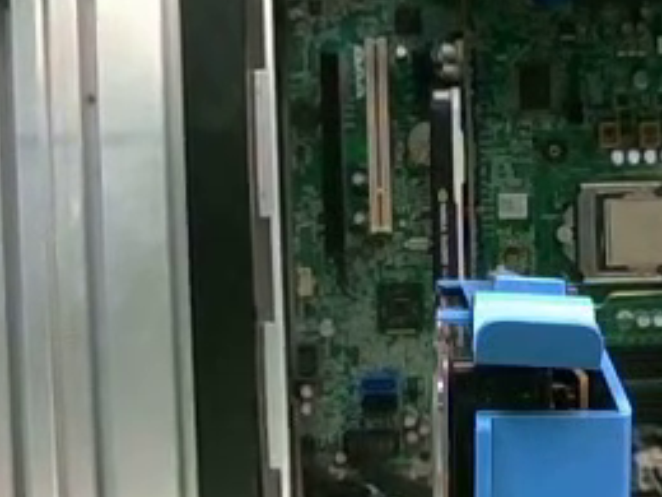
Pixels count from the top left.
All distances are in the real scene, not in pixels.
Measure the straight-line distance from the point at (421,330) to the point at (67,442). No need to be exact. ~18 centimeters
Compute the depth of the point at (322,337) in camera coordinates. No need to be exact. ~46 centimeters
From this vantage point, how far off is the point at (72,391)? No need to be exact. ~49 centimeters
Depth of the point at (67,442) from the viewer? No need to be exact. ~49 centimeters
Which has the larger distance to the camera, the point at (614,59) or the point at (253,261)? The point at (614,59)
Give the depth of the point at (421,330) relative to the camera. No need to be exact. ~45 centimeters
